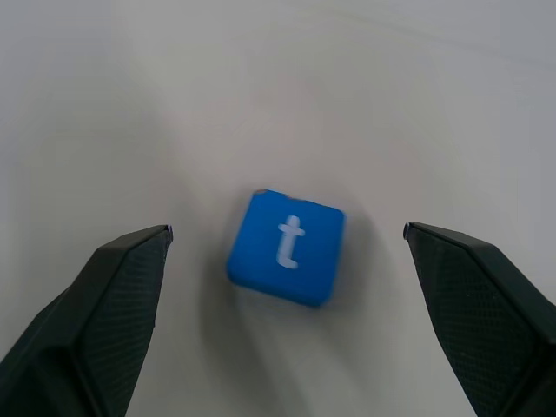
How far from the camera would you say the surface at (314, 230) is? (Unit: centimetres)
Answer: 11.1 centimetres
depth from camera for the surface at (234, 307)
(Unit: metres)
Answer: 0.108 metres
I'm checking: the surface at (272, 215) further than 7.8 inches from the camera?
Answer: no
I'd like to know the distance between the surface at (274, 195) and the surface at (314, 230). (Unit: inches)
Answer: 0.7 inches
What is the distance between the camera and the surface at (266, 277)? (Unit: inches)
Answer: 4.1 inches
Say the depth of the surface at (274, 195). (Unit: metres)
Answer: 0.117 metres
